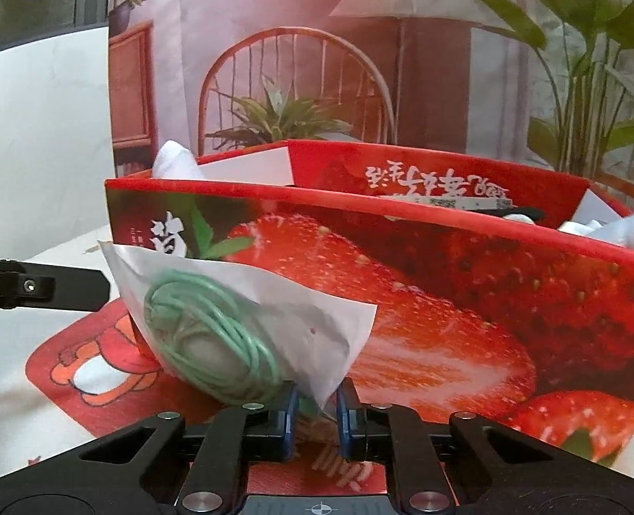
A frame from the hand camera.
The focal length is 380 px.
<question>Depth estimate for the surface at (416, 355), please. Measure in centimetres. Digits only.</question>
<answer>14.9</answer>
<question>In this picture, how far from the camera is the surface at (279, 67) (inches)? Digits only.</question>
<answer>24.5</answer>
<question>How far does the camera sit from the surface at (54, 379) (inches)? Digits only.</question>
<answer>8.7</answer>
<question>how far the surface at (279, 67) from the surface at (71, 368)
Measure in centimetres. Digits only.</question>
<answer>57.9</answer>
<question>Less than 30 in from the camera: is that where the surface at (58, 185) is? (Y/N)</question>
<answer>N</answer>
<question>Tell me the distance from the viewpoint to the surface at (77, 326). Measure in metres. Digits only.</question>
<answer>0.289</answer>
